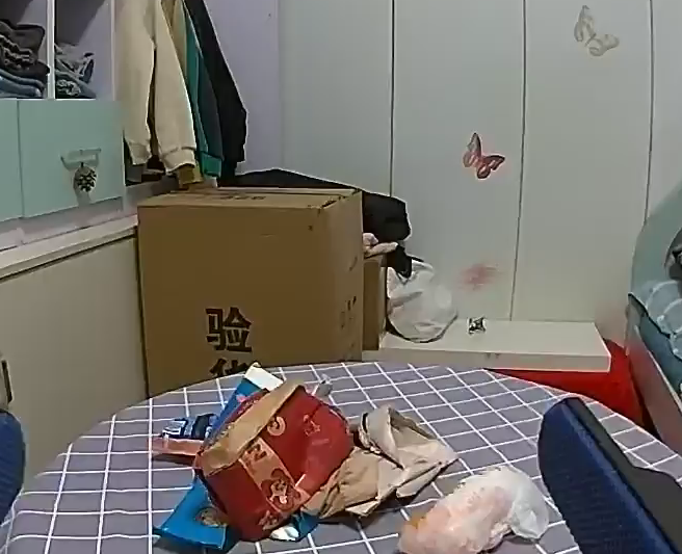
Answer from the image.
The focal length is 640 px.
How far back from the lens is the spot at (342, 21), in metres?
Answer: Approximately 1.85 m.
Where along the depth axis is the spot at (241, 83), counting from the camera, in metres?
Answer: It's about 1.88 m away.
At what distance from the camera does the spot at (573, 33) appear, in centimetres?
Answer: Roughly 171 cm from the viewpoint.
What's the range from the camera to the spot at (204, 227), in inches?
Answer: The camera is 52 in from the spot at (204, 227).
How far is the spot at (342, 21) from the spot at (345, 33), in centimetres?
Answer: That's roughly 4 cm.
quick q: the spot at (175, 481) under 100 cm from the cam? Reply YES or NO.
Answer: YES
